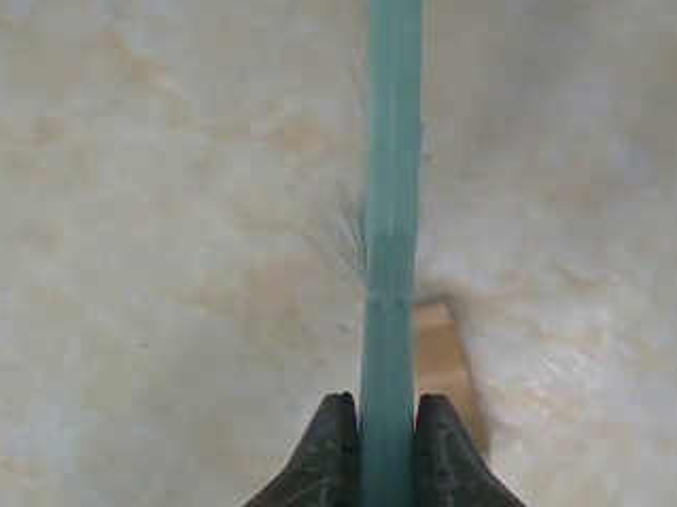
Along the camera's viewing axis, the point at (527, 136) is 38.9 cm out.
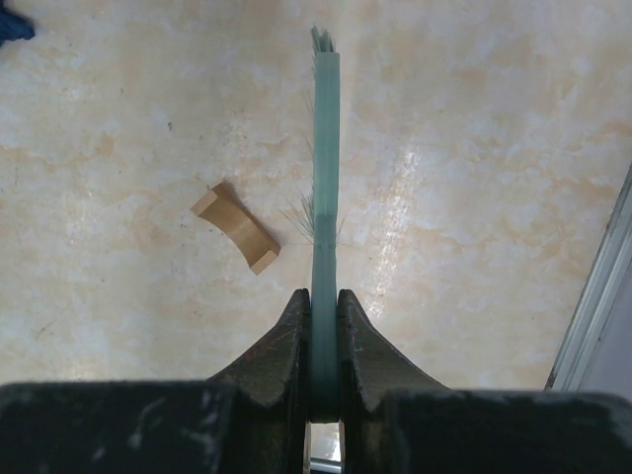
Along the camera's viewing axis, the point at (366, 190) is 35.6 cm out.
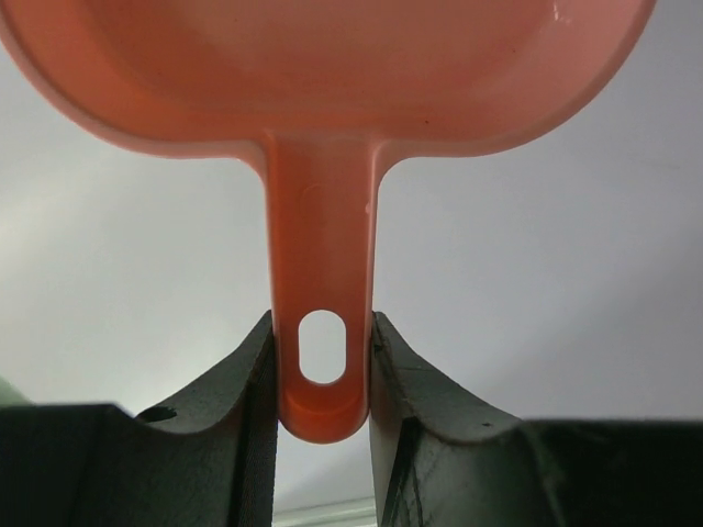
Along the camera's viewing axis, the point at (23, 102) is 29.0 cm out.
